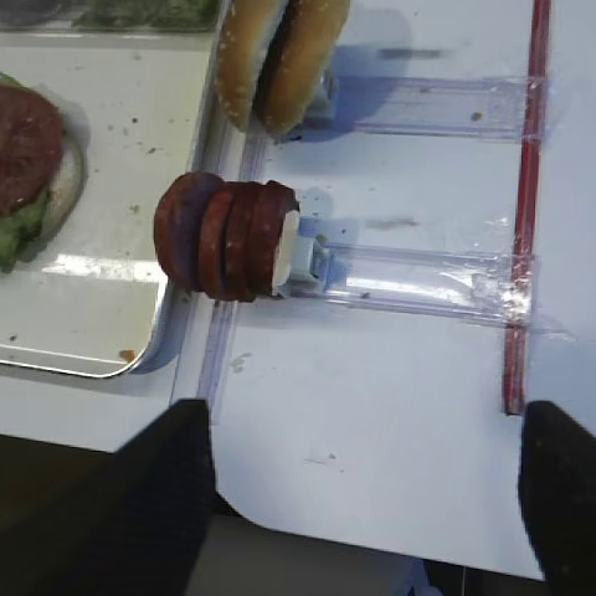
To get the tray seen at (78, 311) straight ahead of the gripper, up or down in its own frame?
down

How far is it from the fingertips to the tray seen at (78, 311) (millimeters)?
303

